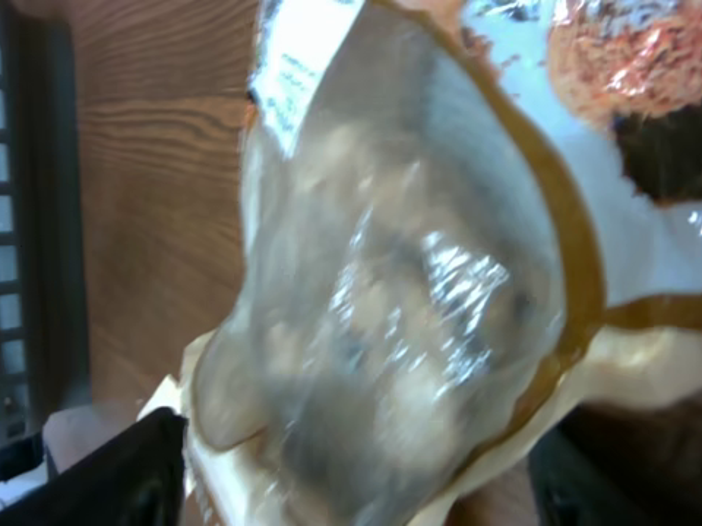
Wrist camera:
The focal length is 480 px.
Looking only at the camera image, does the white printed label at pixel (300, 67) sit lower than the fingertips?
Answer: no
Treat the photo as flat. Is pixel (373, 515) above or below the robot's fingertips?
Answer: below
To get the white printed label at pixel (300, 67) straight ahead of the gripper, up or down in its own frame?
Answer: up
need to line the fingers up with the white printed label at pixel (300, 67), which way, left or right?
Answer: left
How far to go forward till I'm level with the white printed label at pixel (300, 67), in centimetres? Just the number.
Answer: 3.2
